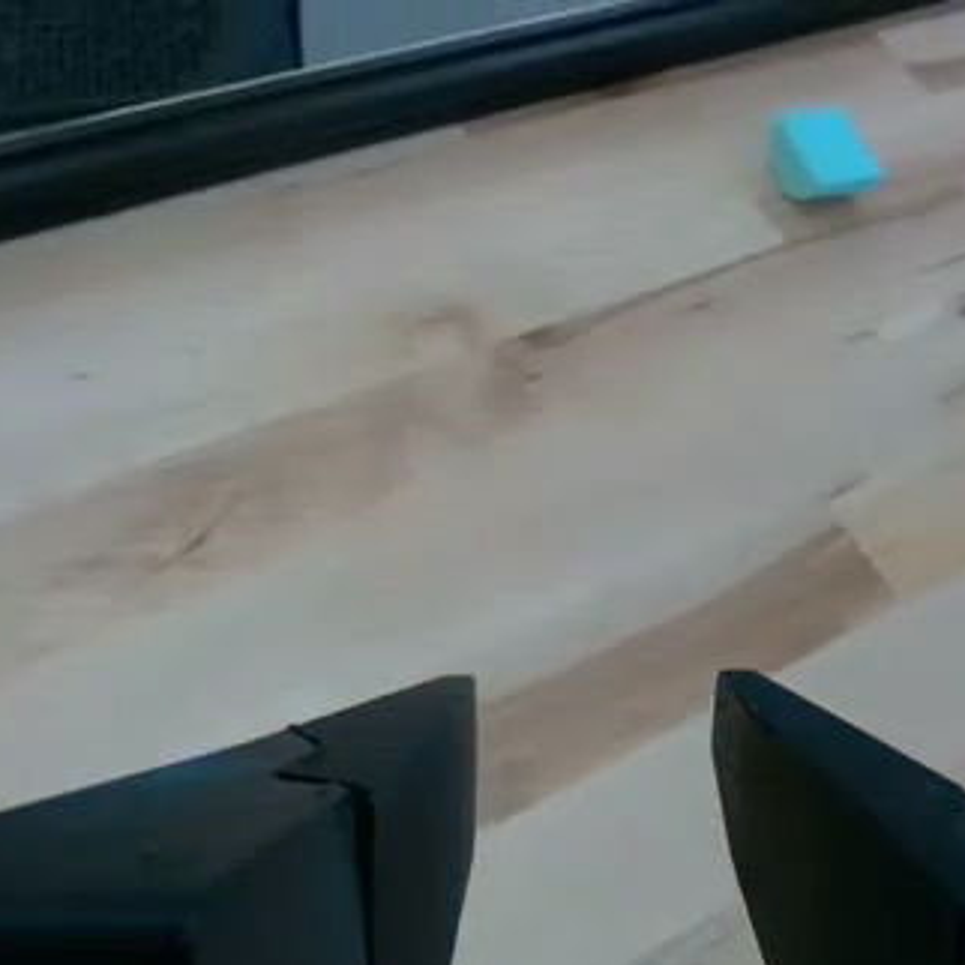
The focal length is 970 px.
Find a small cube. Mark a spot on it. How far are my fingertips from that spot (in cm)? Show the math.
Where the fingertips would meet: pixel (594, 719), depth ≈ 11.0 cm
Small cube: pixel (825, 163), depth ≈ 34.7 cm
Forward = object depth - fingertip depth = 34.7 - 11.0 = 23.7 cm
Right of the fingertips ≈ 10.5 cm
Down from the fingertips ≈ -15.8 cm
Total distance = sqrt(forward^2 + right^2 + down^2) = sqrt(23.7^2 + 10.5^2 + (-15.8)^2) = 30.4 cm
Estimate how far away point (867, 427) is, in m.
0.311
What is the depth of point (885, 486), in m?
0.301
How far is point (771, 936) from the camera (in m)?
0.088
